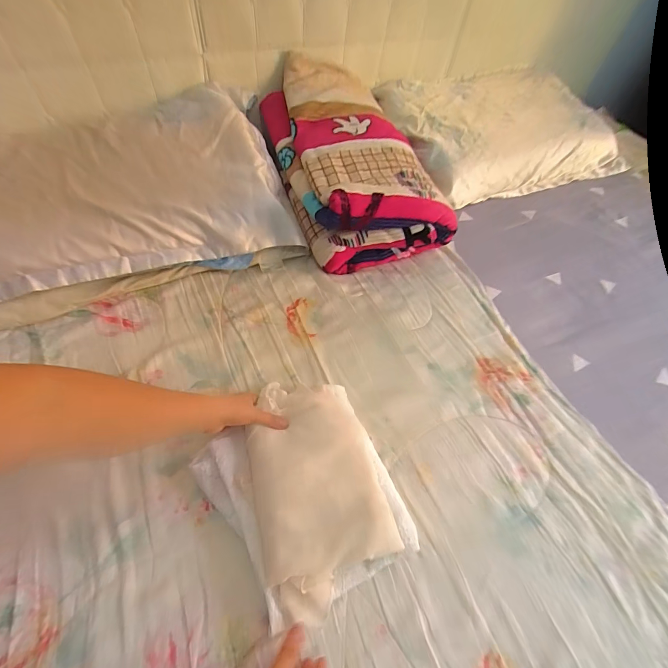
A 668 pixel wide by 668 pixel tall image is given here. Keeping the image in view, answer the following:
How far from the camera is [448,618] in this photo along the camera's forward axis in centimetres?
46.0

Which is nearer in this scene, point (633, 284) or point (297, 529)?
point (297, 529)

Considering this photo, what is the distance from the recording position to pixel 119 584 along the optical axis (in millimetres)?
459

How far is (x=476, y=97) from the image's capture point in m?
1.030

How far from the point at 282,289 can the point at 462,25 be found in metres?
0.983

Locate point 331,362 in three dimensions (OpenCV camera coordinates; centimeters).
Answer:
(-0.6, 5.3, 67.2)

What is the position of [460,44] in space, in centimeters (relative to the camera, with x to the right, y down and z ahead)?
(39.1, -89.5, 109.7)

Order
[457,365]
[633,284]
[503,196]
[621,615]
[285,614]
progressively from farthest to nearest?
[503,196]
[633,284]
[457,365]
[621,615]
[285,614]

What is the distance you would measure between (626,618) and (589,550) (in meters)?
0.079

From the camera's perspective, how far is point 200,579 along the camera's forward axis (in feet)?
1.564

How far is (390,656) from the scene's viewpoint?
1.439 feet

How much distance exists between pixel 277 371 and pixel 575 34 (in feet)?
4.869

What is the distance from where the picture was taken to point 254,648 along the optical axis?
1.427 ft

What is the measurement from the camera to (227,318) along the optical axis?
27.79 inches

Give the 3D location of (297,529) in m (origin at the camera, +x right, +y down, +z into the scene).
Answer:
(-0.046, 0.250, 0.455)

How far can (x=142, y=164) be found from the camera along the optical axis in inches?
29.06

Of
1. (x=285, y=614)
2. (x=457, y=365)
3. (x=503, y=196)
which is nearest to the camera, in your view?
(x=285, y=614)

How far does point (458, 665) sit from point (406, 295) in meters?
0.586

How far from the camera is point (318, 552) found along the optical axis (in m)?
0.441

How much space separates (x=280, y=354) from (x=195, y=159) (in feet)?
1.504

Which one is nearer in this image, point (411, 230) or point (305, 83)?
point (411, 230)

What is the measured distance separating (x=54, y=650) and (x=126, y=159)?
0.807 meters

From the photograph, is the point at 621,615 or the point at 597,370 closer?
the point at 621,615
